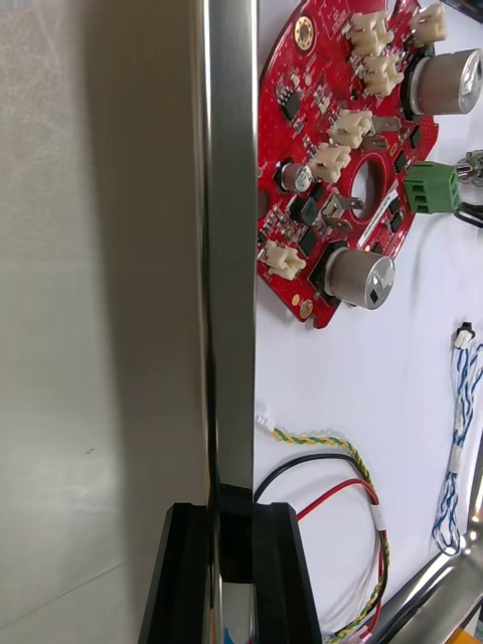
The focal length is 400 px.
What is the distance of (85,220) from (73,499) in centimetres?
7.7

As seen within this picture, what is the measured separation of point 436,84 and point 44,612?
0.22 metres

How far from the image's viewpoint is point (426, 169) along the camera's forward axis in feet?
0.52

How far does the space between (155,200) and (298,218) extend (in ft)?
0.16

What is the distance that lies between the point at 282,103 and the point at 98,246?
0.229 feet

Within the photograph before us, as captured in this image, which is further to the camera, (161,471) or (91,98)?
(161,471)

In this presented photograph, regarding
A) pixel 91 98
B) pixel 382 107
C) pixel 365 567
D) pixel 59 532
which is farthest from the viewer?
pixel 365 567

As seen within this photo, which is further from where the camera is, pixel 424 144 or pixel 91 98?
pixel 424 144

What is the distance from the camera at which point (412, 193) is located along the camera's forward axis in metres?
0.17

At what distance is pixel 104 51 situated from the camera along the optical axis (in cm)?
8.8

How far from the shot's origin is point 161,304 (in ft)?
0.37

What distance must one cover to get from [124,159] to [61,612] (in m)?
0.13

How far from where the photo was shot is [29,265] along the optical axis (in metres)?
0.09

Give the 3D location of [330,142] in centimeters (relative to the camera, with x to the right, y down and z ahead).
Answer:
(3.3, -6.0, 13.2)

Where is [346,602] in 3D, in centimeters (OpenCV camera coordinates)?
(6.8, 16.8, 23.6)

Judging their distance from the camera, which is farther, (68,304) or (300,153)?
(300,153)

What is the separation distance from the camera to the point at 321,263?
0.472 feet

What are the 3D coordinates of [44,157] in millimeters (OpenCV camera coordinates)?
(-41, -36, 86)

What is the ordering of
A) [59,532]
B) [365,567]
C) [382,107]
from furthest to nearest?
[365,567]
[382,107]
[59,532]

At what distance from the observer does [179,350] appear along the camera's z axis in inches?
4.70

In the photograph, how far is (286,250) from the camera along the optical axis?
0.417 feet

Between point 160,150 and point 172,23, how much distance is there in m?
0.03

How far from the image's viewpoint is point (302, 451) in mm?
172
